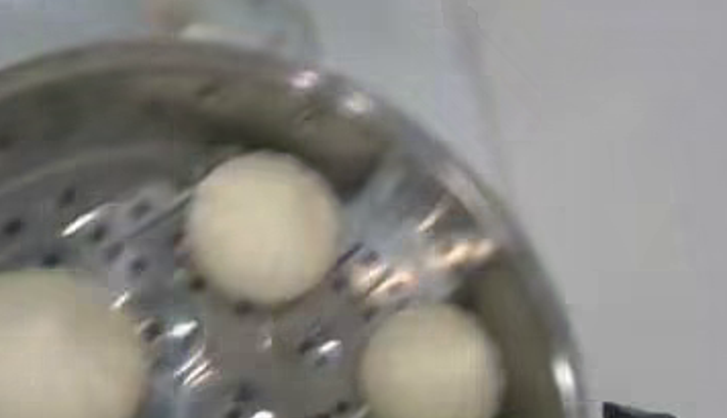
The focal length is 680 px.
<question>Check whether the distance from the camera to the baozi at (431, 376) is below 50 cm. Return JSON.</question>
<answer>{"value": true}</answer>
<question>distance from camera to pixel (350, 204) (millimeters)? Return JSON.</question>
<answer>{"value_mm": 387}</answer>
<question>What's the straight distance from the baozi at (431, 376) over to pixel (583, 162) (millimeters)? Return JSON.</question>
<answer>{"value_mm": 361}</answer>
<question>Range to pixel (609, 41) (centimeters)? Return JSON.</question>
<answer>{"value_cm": 60}</answer>
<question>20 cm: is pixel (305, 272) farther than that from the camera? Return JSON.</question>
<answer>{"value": true}</answer>
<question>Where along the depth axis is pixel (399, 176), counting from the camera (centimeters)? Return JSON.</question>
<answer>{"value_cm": 36}</answer>
